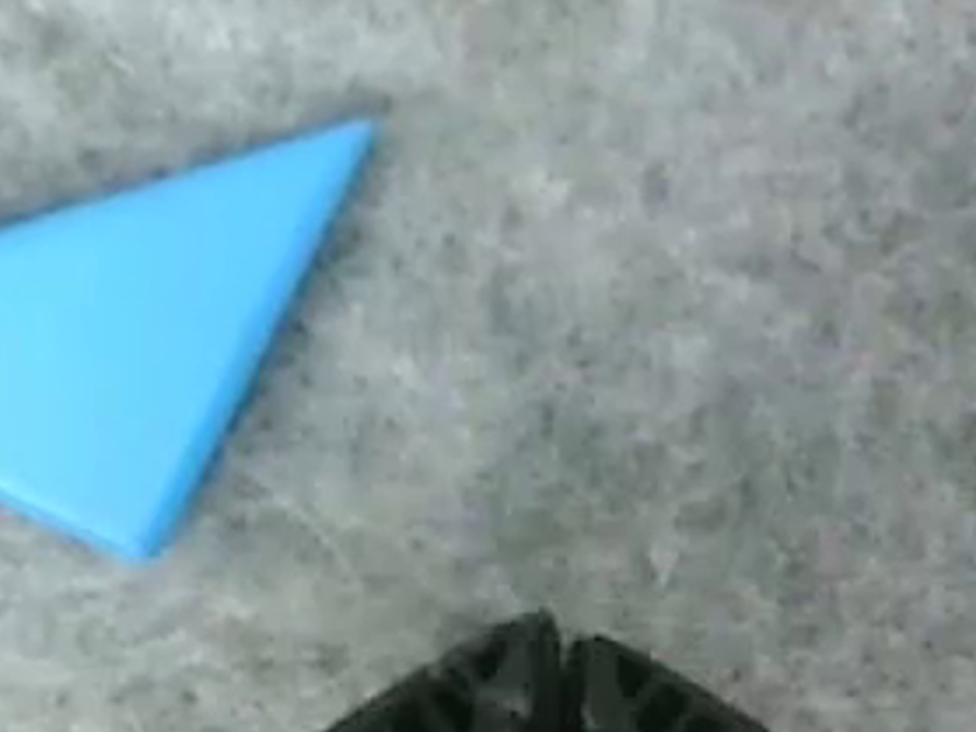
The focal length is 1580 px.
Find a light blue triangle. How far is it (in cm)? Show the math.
Location: (57, 366)
Edges: (16, 223), (118, 555)
Apparent span = √((118 − 16)² + (555 − 223)²) = 347 px
Actual span ≈ 2.3 cm
Depth = focal length × actual span ÷ apparent span = 1580 × 2.3 ÷ 347 = 10.5 cm
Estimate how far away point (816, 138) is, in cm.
11.8
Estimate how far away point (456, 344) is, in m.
0.118
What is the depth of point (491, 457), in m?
0.119
